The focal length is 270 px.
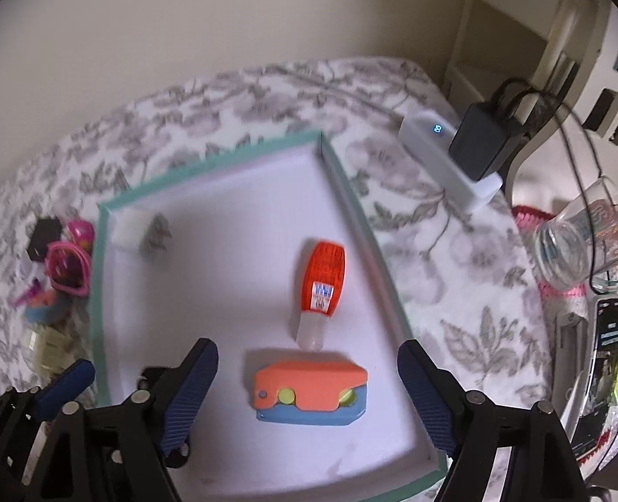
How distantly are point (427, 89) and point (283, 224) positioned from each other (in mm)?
306

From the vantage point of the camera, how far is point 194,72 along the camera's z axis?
349mm

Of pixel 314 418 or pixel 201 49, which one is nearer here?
pixel 314 418

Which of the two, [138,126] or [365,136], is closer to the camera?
[365,136]

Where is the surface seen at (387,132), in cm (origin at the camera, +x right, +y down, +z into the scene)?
(8.6, -13.2, 27.1)

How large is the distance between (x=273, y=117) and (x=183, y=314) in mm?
233

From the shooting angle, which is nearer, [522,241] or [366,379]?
[366,379]

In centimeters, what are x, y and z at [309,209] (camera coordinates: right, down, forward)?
(0.0, -3.5, 22.7)

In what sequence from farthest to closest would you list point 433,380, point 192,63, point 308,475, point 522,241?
point 192,63, point 522,241, point 308,475, point 433,380

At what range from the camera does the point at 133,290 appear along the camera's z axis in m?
0.202

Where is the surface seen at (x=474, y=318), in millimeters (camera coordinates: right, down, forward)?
(133, 52, 183)

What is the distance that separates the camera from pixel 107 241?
0.209 metres

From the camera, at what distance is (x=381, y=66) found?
13.45 inches

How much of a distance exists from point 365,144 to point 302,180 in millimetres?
82

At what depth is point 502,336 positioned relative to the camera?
0.174 m

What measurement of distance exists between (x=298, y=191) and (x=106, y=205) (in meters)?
0.193

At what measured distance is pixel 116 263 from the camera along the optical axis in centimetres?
21.4

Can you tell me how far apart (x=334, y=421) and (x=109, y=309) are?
0.206 m

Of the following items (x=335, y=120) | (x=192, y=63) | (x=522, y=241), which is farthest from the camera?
(x=192, y=63)

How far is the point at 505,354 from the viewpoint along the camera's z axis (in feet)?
0.549

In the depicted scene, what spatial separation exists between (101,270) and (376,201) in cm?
25.6

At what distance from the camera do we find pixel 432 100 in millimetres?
305

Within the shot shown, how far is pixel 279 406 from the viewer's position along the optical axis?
5.67 inches
